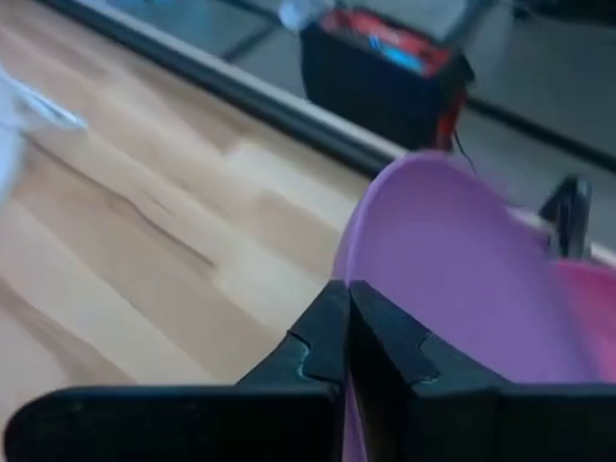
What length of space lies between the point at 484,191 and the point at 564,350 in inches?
3.62

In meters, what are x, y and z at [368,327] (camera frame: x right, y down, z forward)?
(0.012, 0.018, 0.078)

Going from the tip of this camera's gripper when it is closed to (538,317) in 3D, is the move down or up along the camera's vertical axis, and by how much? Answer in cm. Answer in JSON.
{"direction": "down", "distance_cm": 2.5}

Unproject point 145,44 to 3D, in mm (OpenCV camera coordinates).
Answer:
(-167, -193, 429)

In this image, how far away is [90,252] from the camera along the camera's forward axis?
1.022 feet

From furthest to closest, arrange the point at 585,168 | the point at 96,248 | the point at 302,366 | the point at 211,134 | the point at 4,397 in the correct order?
1. the point at 585,168
2. the point at 211,134
3. the point at 96,248
4. the point at 4,397
5. the point at 302,366

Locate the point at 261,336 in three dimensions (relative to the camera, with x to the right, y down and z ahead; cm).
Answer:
(-3.0, 6.8, 26.7)

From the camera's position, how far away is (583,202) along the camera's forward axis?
0.261 metres

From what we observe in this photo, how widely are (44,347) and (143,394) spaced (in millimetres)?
295

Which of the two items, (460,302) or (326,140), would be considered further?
(326,140)

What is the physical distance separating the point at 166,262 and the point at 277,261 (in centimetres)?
8.1

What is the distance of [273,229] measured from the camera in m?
0.310

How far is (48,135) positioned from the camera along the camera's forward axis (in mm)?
382

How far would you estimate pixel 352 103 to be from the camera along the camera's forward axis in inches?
49.37

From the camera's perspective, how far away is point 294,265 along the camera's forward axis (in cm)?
29.2

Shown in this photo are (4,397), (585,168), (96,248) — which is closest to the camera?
(4,397)

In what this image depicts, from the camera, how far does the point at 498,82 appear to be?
5.328ft

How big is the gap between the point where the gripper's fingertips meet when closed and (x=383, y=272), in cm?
4.4

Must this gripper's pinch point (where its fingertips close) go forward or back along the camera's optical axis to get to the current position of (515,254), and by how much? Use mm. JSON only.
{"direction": "forward", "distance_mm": 92}

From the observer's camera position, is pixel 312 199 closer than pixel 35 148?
Yes

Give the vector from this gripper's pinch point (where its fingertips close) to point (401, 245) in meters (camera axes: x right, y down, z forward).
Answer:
(0.023, -0.012, 0.051)

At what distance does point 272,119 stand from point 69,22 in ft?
1.024

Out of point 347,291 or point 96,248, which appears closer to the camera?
point 347,291

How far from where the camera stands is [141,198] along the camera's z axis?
0.335 m

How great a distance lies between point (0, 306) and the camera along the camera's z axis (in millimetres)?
293

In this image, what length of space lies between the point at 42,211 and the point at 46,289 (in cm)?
7.4

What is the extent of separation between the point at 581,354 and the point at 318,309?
19.4cm
